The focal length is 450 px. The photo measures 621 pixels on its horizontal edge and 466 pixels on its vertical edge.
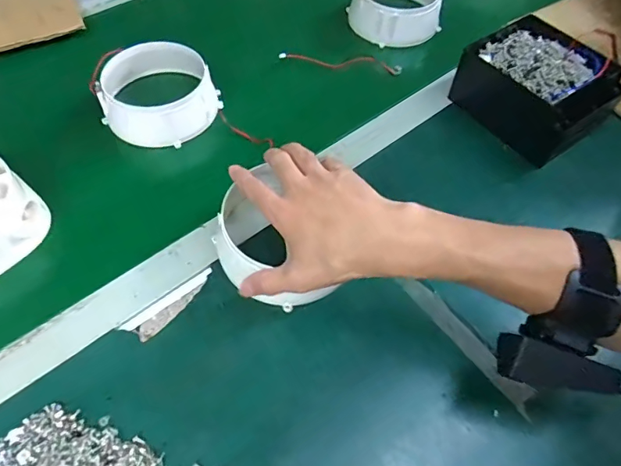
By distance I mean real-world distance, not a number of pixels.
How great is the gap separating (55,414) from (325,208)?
0.806ft

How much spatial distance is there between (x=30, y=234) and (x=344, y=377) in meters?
0.308

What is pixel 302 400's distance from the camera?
1.172 feet

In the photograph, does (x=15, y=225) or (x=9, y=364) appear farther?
(x=15, y=225)

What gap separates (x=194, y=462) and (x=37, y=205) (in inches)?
10.80

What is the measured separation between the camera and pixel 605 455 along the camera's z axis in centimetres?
33.9

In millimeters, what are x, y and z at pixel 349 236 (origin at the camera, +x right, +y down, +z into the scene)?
(26, 2, 310)

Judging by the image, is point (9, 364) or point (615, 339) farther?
point (9, 364)

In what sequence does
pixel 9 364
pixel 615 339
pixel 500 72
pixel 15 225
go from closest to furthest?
pixel 615 339, pixel 9 364, pixel 15 225, pixel 500 72

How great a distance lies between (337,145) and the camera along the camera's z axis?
49.4 centimetres

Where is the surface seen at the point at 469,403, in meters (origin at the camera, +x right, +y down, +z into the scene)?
(0.122, 0.131, 0.364)

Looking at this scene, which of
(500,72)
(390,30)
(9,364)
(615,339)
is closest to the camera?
(615,339)

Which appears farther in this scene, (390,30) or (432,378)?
(390,30)

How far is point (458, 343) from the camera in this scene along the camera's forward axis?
0.387 meters

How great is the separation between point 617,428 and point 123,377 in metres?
0.362

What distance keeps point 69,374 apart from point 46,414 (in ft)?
0.099

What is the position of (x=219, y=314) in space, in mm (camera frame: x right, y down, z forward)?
(-76, 66, 380)

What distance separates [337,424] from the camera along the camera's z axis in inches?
13.91

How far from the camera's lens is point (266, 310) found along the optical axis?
388mm

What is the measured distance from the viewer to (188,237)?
16.54 inches

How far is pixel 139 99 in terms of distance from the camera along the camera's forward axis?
1.723 feet

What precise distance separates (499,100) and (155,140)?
37.8 centimetres

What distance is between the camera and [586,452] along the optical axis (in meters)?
0.343
